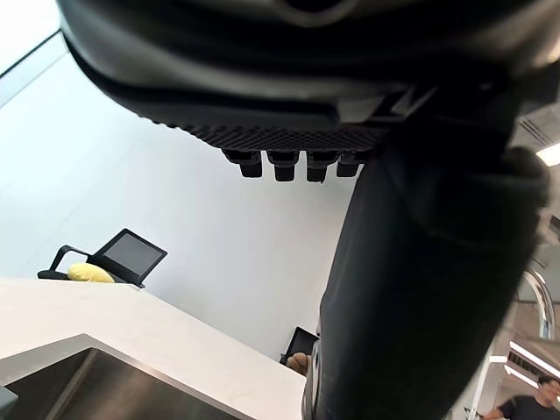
How much distance separates the camera from the spot at pixel (60, 380)?
[A] 143 mm
[B] 286 mm
[C] 574 mm
Answer: B
I want to know how far the spot at pixel (10, 352) is from the camera.
[A] 160 mm
[B] 429 mm
[C] 262 mm
[D] 701 mm
Answer: C
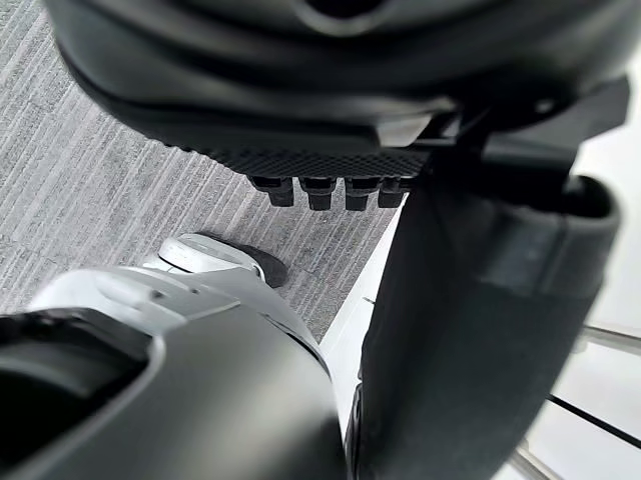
How much distance separates the camera from the spot at pixel (318, 230)?
[A] 1363 mm
[B] 289 mm
[C] 628 mm
[D] 133 mm
Answer: C
I want to know how far the spot at pixel (216, 386) is from the camera.
[A] 39 mm
[B] 79 mm
[C] 19 mm
[D] 161 mm
Answer: B
